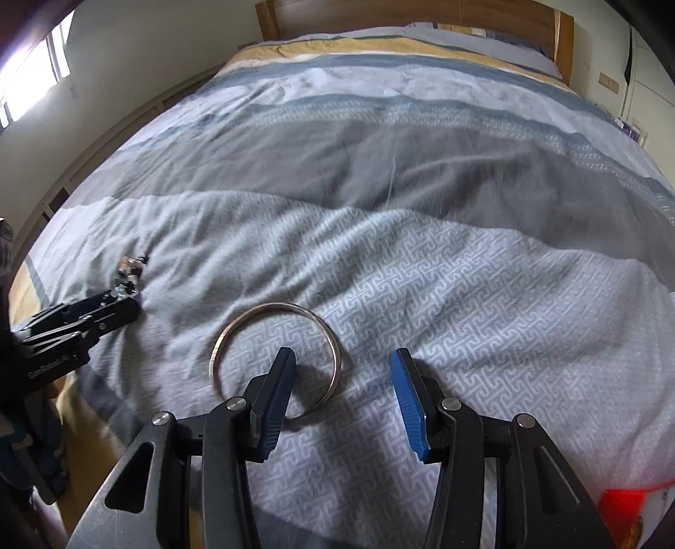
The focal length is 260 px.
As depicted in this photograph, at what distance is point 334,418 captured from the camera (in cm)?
10.3

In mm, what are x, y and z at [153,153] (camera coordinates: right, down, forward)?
(-363, -257, 348)

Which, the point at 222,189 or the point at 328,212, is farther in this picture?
the point at 222,189

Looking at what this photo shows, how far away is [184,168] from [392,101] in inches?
11.27

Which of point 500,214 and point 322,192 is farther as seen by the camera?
point 322,192

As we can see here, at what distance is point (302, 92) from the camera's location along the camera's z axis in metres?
0.365

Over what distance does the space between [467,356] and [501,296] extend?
3.8 centimetres

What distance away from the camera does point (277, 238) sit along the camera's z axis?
0.539 ft

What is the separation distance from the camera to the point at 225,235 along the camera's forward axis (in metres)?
0.172

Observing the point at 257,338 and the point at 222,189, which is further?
the point at 222,189

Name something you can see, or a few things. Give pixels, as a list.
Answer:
- bracelet [128, 277]
- silver bangle [274, 359]
- red jewelry box [624, 502]

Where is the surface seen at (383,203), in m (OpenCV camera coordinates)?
(0.026, -0.056, 0.165)

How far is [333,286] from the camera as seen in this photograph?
13.9 cm

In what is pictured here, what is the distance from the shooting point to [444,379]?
0.103m

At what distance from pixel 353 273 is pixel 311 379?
60mm

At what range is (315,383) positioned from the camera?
11.4 centimetres

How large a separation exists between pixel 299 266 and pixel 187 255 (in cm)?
9.1

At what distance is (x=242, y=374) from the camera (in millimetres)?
120
